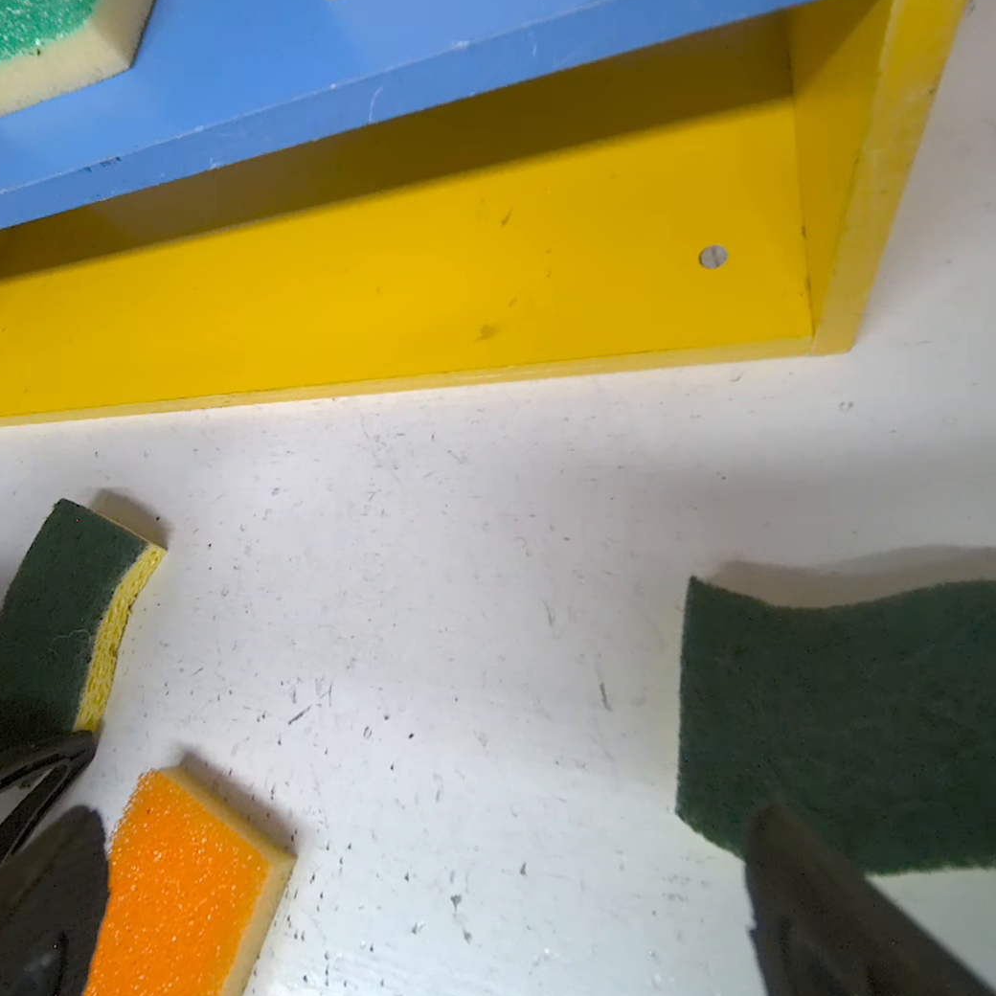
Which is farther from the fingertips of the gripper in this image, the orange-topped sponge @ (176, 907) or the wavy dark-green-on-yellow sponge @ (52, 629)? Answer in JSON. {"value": "wavy dark-green-on-yellow sponge"}
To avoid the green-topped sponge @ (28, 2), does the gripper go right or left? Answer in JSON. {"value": "right"}
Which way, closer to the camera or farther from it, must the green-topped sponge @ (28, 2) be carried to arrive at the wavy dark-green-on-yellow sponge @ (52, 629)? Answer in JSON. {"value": "farther"}
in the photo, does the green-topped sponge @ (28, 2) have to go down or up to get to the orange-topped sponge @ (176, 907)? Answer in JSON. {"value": "down"}
